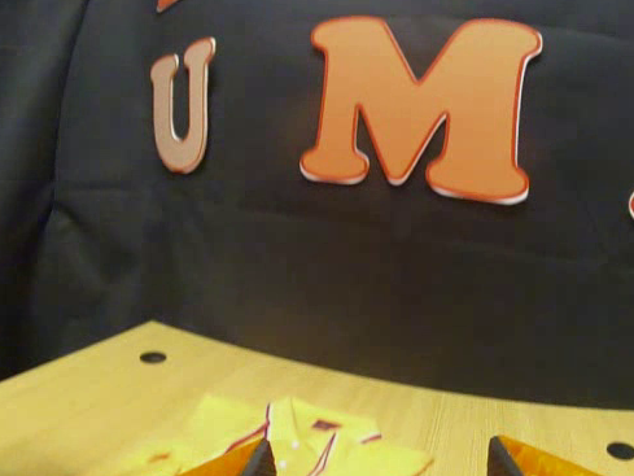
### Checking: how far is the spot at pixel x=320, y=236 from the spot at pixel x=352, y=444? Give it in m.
0.363

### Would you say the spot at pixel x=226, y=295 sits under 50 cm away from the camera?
no

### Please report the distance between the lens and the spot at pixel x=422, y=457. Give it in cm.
43.3

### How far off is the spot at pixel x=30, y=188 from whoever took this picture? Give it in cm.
77.4

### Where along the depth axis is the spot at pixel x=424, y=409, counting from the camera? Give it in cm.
57.4

